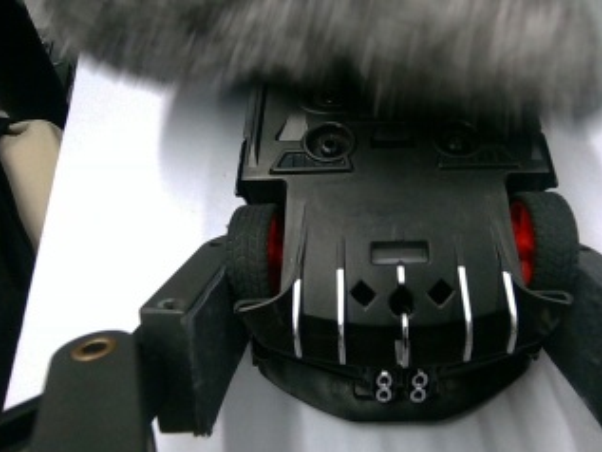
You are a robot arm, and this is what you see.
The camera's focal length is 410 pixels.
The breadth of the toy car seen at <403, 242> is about 6.2 centimetres.
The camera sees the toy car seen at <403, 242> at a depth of 7.2 centimetres.
